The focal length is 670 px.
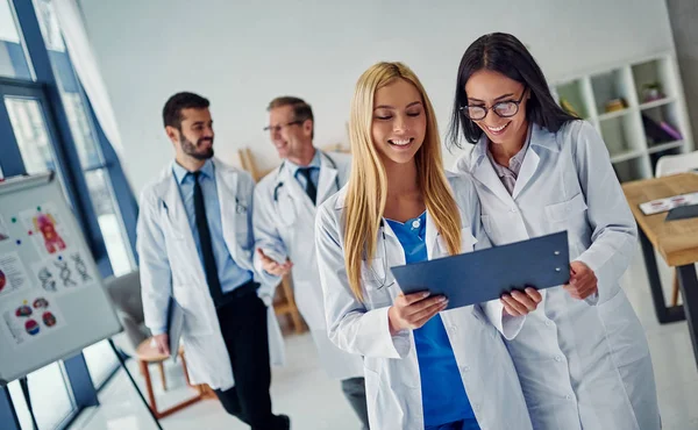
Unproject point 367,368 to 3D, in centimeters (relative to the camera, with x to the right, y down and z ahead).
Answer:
(4, 37, 159)

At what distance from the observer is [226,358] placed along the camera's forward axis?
280 cm

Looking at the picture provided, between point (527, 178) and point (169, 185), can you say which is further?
point (169, 185)

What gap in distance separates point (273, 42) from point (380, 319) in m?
3.48

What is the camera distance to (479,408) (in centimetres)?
151

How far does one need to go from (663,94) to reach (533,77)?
3.78 meters

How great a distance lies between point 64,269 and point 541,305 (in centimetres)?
181

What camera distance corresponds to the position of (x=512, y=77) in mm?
1540

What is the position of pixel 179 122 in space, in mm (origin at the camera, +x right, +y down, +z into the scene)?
(-701, -383, 2783)

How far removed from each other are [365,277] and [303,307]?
4.24 ft

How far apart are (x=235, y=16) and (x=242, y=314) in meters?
2.44

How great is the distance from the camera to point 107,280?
4121 millimetres

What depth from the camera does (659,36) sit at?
4.73 m

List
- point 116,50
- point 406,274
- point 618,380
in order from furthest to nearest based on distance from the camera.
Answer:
point 116,50, point 618,380, point 406,274

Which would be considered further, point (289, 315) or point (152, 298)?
point (289, 315)

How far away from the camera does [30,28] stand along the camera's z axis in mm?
4023

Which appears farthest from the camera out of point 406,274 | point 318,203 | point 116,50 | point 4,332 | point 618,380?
point 116,50

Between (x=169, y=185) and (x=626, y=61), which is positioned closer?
(x=169, y=185)

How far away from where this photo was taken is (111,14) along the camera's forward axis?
14.1ft

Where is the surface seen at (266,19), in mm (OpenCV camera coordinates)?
(-552, -1320, 4527)

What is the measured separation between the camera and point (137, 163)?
4.43 meters

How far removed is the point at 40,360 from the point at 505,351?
1664 mm

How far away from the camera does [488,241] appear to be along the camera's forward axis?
164 cm
